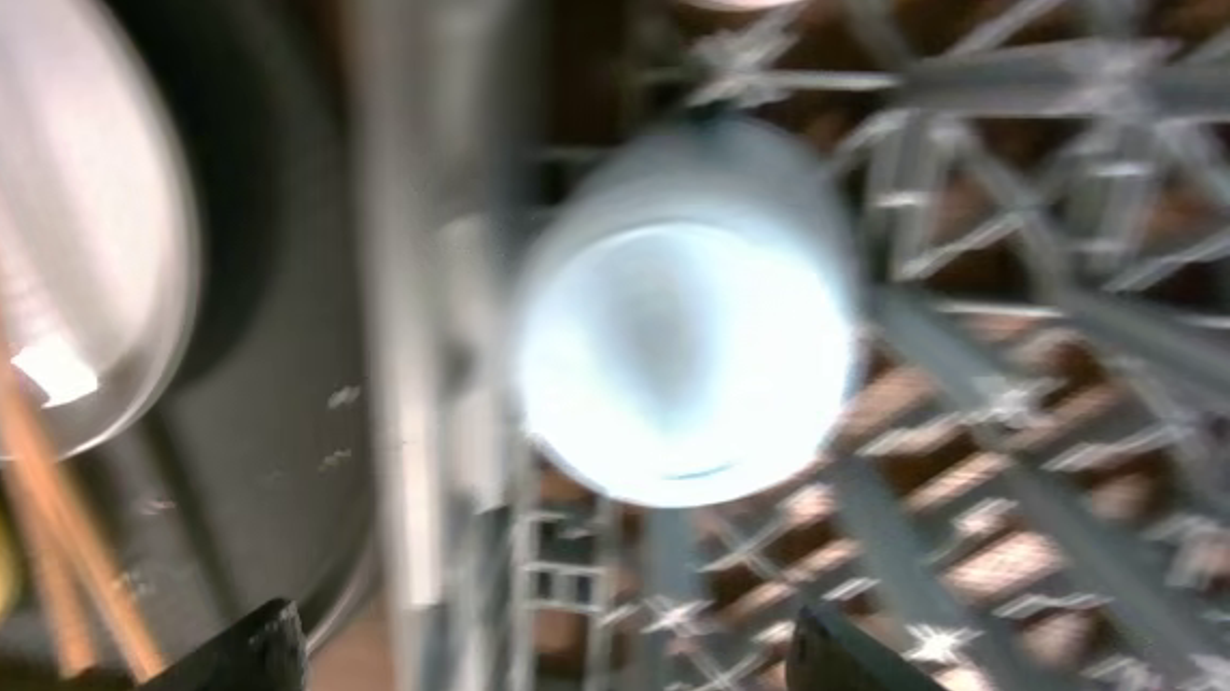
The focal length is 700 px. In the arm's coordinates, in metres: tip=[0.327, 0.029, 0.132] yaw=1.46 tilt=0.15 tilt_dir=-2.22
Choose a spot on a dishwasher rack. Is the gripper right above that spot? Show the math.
Dishwasher rack: pixel (1002, 522)
Where the gripper would land: (593, 349)
Gap right in the image: about 0.131 m
Gap up in the image: about -0.050 m
Image right, in the arm's axes = (cos(yaw), sin(yaw)) = (cos(1.46), sin(1.46)) = (0.111, 0.994)
Image up, in the arm's axes = (-sin(yaw), cos(yaw)) = (-0.994, 0.111)
Move = gap right * image right + gap up * image up = 0.131 * (0.111, 0.994) + (-0.050) * (-0.994, 0.111) = (0.064, 0.125) m
Target = tip + move = (0.327, 0.029) + (0.064, 0.125) = (0.391, 0.154) m
Distance to move = sqrt(0.064^2 + 0.125^2) = 0.140 m
Lined up (within 0.02 m)? 0.140 >= 0.02, so no
